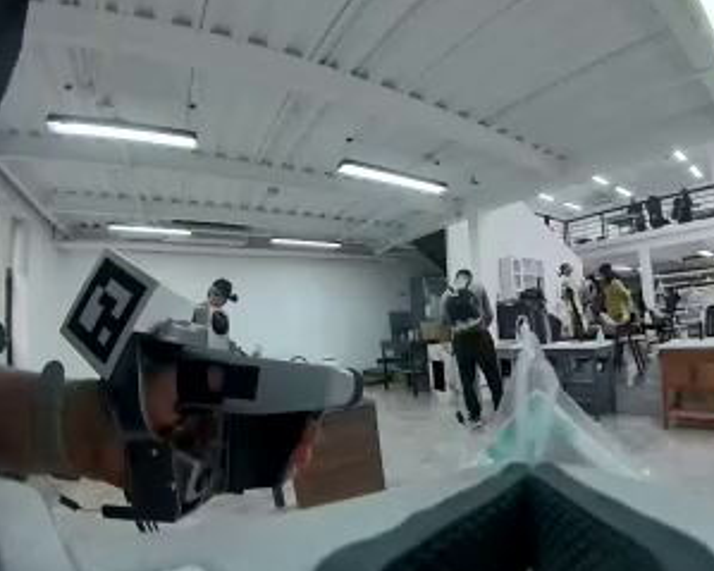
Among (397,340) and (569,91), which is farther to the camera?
(397,340)

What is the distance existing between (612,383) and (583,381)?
323mm

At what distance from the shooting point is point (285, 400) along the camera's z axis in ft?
0.71

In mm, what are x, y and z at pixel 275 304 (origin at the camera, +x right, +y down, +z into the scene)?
(-1254, 289, 5957)

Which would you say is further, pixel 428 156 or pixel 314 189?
pixel 314 189

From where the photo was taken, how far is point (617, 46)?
167.2 centimetres

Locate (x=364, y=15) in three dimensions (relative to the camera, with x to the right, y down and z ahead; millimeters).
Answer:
(-86, -1569, 1927)

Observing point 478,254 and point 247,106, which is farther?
point 478,254

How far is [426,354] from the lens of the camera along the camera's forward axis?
5217 mm

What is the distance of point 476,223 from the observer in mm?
4648

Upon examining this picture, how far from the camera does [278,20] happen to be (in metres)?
2.04

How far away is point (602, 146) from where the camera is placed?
294.0cm

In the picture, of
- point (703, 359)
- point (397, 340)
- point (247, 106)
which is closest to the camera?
point (703, 359)

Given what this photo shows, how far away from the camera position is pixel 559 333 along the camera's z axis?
4.55 meters

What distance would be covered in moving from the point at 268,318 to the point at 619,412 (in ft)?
16.61

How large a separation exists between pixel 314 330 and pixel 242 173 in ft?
9.01

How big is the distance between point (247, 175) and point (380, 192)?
5.037 feet

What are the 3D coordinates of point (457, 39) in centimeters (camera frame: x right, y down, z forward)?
(50.9, -158.4, 200.7)

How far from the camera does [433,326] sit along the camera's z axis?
540.7 centimetres

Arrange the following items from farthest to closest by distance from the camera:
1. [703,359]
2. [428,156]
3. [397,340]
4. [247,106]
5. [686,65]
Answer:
1. [397,340]
2. [428,156]
3. [247,106]
4. [703,359]
5. [686,65]

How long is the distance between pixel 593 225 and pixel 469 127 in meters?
3.13

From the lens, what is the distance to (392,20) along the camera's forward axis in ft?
6.34

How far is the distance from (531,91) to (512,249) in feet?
9.14
